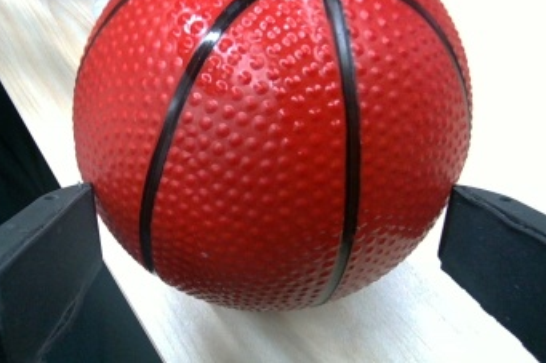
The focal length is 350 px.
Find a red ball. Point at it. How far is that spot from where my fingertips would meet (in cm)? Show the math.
Where the fingertips would meet: at (263, 191), depth: about 11.2 cm
Red ball: at (274, 139), depth: about 6.1 cm
Ahead = object depth - fingertip depth = 6.1 - 11.2 = -5.1 cm
Right of the fingertips: about -0.2 cm
Down from the fingertips: about -1.2 cm
Distance = sqrt(ahead^2 + right^2 + down^2) = sqrt((-5.1)^2 + (-0.2)^2 + (-1.2)^2) = 5.2 cm
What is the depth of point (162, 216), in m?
0.07
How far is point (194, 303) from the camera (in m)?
0.15
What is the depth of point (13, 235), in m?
0.06
